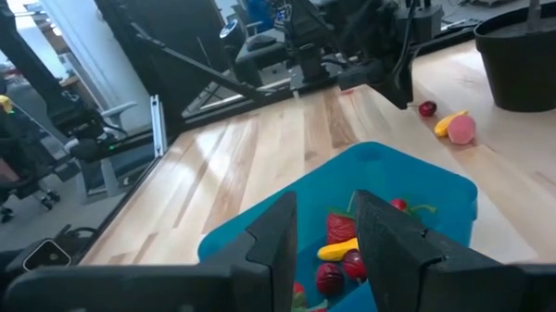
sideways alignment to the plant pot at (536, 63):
25 cm right
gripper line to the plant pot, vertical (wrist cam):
3 cm up
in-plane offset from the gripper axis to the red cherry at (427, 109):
17 cm right, 4 cm down
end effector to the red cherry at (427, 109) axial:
32 cm
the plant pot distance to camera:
32 cm
